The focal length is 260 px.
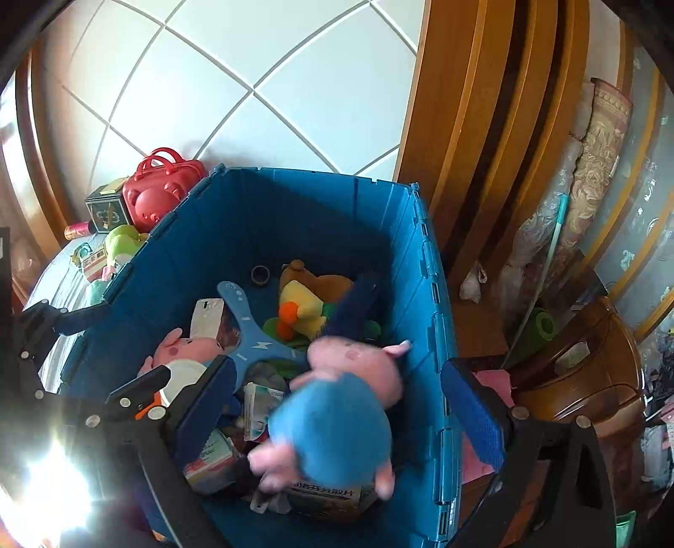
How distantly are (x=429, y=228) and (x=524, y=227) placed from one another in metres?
0.62

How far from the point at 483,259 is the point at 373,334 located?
2.187 feet

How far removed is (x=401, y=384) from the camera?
0.913 feet

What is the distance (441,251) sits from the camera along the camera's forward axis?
823 millimetres

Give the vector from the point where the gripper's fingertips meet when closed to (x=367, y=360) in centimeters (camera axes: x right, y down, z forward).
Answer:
(3.3, 4.7, 14.7)

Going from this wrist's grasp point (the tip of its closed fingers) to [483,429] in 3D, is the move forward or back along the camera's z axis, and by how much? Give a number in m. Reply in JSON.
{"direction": "back", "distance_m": 0.060}

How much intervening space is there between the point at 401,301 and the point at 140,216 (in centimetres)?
82.9

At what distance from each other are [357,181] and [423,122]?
289 millimetres

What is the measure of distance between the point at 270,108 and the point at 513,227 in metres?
0.86

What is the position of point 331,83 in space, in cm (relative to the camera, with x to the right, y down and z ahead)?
(-1.5, -55.5, 55.6)

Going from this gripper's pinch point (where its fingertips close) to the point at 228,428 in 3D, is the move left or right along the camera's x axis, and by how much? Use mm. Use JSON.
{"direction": "left", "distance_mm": 117}

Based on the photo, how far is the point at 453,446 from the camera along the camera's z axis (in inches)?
6.35

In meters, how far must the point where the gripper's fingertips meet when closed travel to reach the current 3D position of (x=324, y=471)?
0.12

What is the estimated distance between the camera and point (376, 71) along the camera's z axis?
0.52 metres

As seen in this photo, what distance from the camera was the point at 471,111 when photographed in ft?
1.51

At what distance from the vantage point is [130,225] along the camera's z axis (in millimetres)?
666

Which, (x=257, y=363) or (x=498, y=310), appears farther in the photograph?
(x=498, y=310)

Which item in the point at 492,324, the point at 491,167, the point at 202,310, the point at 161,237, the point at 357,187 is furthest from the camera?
the point at 492,324

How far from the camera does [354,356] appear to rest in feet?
0.92

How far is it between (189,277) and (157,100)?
677 millimetres

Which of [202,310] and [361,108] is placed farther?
[361,108]

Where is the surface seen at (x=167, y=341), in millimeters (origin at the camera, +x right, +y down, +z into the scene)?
(-239, 79, 302)

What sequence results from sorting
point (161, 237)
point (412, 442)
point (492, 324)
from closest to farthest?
point (412, 442) < point (161, 237) < point (492, 324)

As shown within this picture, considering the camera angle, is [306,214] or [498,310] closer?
[306,214]

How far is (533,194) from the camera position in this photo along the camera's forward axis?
1.997ft

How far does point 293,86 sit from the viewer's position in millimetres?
559

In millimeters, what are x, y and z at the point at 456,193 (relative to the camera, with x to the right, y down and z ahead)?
(339, -260, 646)
